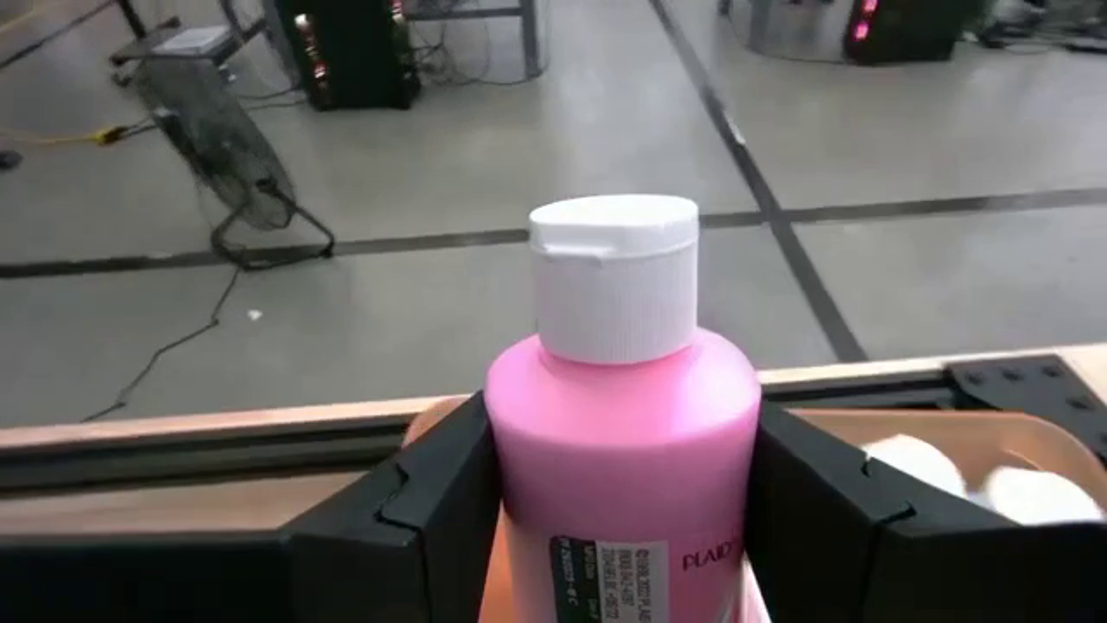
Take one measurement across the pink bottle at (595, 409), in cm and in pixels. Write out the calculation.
Real span ~ 4.3 cm
Edge pixels: (486, 409), (758, 409)
Span in the image = 758 - 486 = 272 px
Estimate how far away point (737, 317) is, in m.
1.53
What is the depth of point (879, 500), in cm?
6.2
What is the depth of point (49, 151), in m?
2.32
